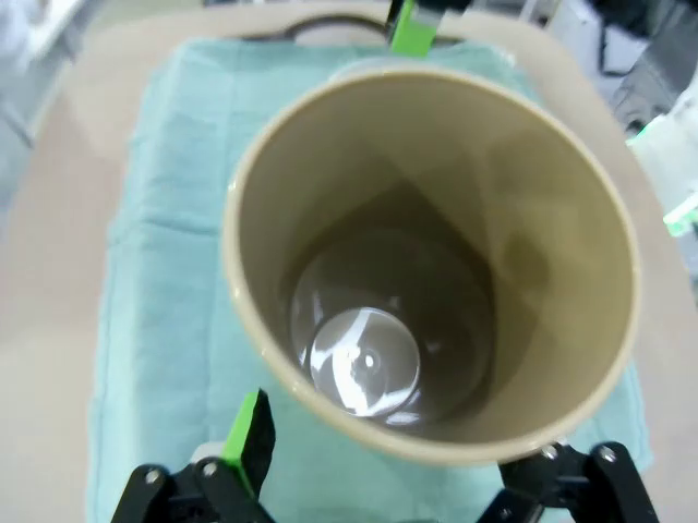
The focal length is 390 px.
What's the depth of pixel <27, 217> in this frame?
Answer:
23.4cm
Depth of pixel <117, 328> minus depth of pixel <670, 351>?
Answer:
-4.3cm
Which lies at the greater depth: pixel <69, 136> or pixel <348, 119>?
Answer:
Pixel <69, 136>
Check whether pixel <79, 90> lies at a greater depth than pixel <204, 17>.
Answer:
Nope
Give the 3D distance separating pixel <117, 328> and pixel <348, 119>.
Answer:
19.2cm
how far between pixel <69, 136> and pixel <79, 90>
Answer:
7.3cm
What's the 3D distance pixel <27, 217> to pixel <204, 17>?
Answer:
29.5cm
